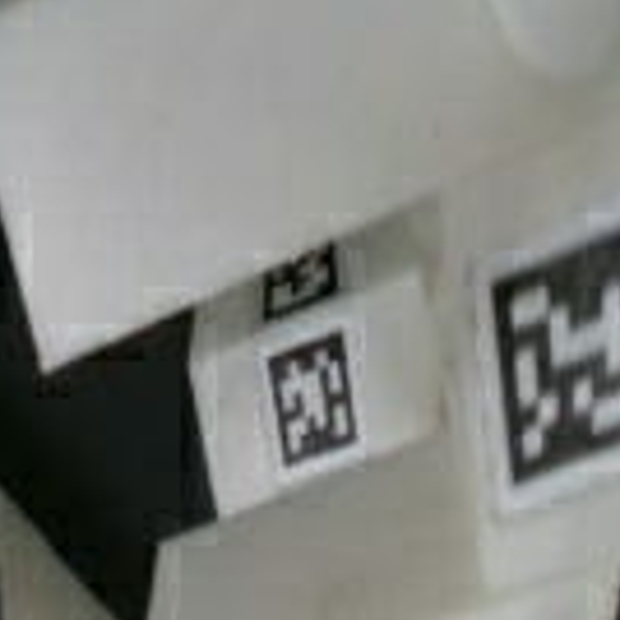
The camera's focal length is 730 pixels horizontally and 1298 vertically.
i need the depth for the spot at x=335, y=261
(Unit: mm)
201 mm
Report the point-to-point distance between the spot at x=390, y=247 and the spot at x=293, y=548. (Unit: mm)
70 mm
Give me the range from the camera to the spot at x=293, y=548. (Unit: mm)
140 mm
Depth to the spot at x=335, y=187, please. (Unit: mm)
102 mm
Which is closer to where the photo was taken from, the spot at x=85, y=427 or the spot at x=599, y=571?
the spot at x=599, y=571
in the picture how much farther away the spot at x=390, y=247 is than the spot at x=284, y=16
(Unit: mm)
101 mm
